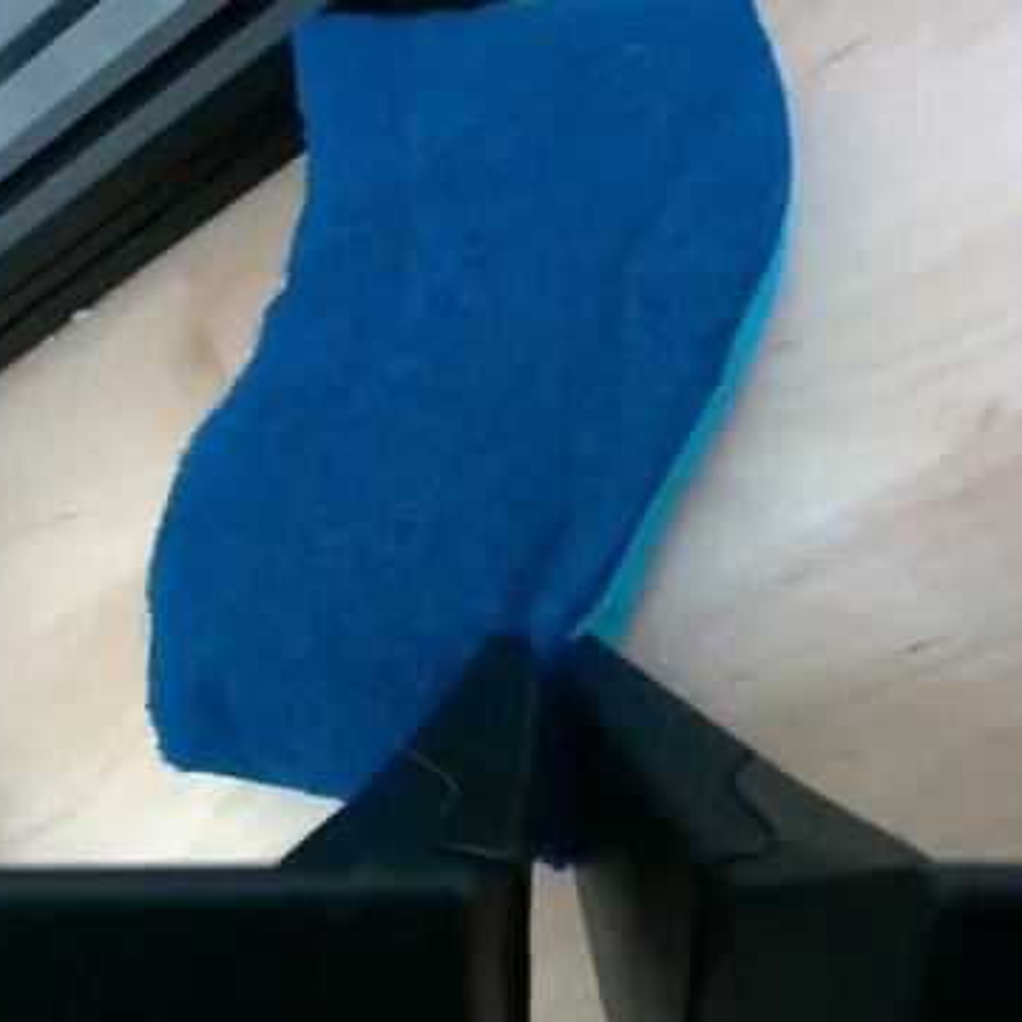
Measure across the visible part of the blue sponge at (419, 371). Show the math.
Physical span ~ 5.7 cm
Edge pixels: (265, 329), (701, 449)
Span in pixels = sqrt((701 - 265)**2 + (449 - 329)**2) = 452 px
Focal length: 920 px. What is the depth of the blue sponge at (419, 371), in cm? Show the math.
Distance from the camera = focal length * physical span / span in pixels = 920 * 5.7 / 452 = 11.6 cm
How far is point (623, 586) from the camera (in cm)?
10.7
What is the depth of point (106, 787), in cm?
13.3
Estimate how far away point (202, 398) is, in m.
0.141
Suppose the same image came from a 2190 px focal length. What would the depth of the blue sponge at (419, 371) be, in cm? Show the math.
Distance from the camera = focal length * physical span / span in pixels = 2190 * 5.7 / 452 = 27.6 cm
